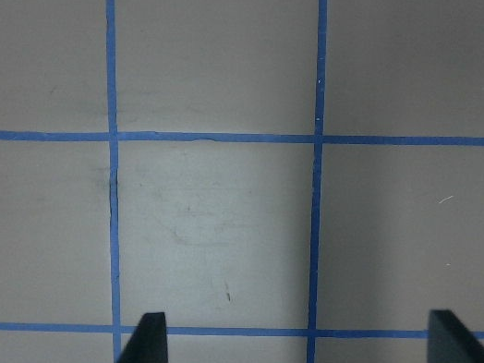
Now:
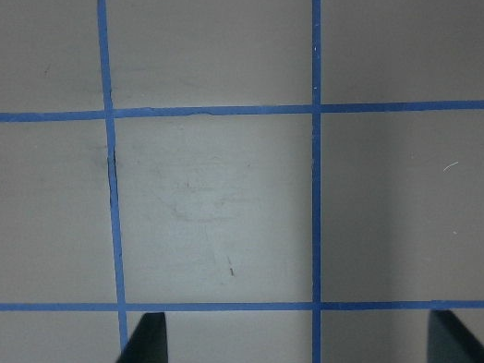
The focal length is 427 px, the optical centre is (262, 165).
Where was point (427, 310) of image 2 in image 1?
[419, 340]
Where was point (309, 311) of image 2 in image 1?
[304, 338]
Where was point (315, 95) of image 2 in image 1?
[317, 126]
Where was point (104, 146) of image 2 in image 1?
[107, 168]
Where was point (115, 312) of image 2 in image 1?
[110, 334]
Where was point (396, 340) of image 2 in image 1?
out of view
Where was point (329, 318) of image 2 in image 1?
[323, 345]
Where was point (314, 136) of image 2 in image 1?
[315, 165]
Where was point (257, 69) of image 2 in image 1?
[262, 99]
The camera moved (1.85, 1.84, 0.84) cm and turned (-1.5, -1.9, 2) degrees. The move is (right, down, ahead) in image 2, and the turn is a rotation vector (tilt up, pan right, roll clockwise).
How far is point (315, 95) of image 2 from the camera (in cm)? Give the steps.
Match in image 1: (317, 126)
Lens distortion: small
With the camera's turn undone = (317, 126) rotated by (1.5, 1.9, -2) degrees = (330, 112)
Shift in y = 112 - 95 = 17 px
Pixels from centre = 112 - 165 = -53 px
Depth = (focal length × move down - pixels from centre × move ahead) / shift = (427 × 1.84 - (-53) × 0.84) / 17 = (785.68 - (-44.52)) / 17 = 830.2 / 17 = 48.8 cm
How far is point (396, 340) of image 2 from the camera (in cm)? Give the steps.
Match in image 1: out of view, so can't triangulate
Estimated depth ≈ 52.3 cm
